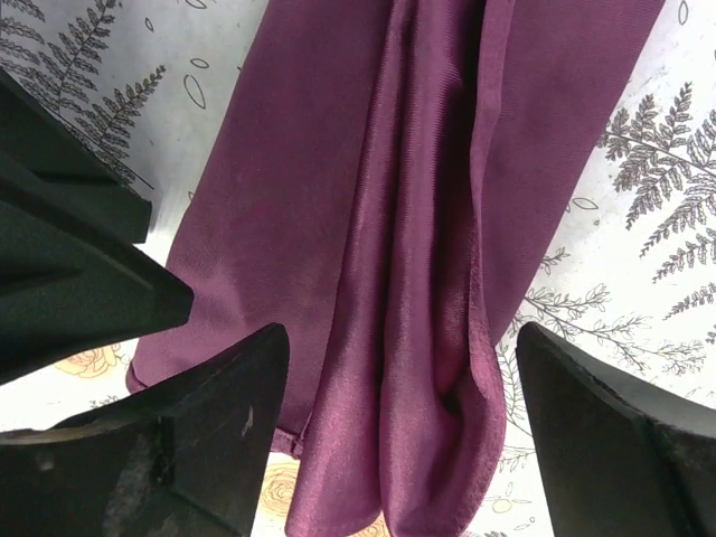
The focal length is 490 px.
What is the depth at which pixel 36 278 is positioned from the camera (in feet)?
0.336

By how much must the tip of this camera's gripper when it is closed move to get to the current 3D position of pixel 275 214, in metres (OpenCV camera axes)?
(-0.039, -0.037, 0.004)

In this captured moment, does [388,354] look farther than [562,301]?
No

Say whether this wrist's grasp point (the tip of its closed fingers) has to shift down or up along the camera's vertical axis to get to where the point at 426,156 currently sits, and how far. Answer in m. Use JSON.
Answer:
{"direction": "up", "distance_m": 0.050}

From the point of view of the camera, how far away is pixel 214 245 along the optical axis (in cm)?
15.4

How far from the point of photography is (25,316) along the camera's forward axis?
105mm

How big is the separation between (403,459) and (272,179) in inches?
3.69

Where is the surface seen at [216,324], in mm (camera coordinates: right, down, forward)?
(-46, 19, 163)

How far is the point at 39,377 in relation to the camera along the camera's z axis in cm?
19.6

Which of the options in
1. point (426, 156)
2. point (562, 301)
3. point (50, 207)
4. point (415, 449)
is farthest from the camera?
point (562, 301)

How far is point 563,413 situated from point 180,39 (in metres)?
0.142

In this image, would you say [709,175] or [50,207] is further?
[709,175]

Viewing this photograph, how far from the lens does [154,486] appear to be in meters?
0.075

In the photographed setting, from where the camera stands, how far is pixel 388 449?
0.483ft

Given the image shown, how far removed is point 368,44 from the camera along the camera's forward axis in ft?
0.437

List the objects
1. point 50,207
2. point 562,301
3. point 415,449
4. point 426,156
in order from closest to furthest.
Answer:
point 50,207 < point 426,156 < point 415,449 < point 562,301

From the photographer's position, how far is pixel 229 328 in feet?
0.536

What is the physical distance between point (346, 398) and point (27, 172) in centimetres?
9.8

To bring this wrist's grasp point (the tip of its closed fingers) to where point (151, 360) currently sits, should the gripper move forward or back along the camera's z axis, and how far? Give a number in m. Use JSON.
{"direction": "forward", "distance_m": 0.020}

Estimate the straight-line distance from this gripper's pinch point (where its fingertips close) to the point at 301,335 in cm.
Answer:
3.9

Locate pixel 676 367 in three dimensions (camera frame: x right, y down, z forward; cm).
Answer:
(12.8, 4.0, 18.2)

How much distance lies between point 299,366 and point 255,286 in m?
0.034

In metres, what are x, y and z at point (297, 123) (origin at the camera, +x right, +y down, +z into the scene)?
(-0.017, -0.042, 0.143)

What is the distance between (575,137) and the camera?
5.61 inches

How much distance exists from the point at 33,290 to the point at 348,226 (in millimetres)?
83

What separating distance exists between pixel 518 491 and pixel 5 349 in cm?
20.1

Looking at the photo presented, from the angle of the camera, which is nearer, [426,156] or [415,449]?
[426,156]
